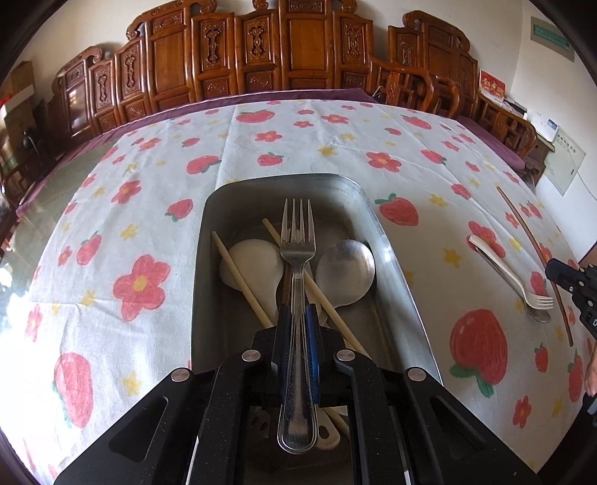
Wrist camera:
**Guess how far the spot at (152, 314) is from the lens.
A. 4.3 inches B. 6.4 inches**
B.

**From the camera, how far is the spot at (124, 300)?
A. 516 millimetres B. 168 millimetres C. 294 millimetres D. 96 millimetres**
B.

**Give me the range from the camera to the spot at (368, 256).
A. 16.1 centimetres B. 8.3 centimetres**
A.

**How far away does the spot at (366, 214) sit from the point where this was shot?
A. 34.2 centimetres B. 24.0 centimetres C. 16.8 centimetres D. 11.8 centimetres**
C.

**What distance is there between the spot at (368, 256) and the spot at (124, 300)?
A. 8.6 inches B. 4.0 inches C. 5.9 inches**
A.

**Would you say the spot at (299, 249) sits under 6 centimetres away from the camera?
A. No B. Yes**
A.

